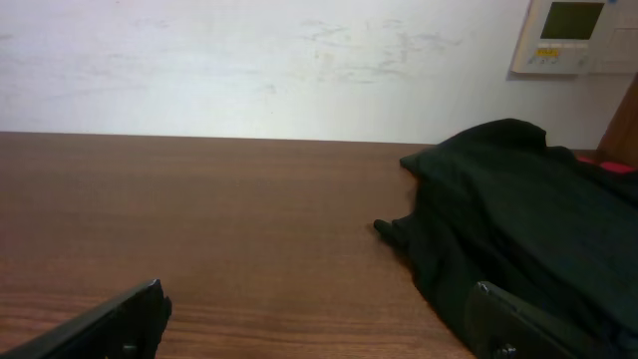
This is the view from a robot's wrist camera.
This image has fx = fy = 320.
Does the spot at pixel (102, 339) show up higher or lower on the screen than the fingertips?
lower

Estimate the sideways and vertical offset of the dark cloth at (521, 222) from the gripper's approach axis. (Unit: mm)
right by 237 / down by 130

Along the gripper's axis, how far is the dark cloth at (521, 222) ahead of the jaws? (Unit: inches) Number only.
9.7

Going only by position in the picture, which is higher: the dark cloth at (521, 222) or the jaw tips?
the dark cloth at (521, 222)

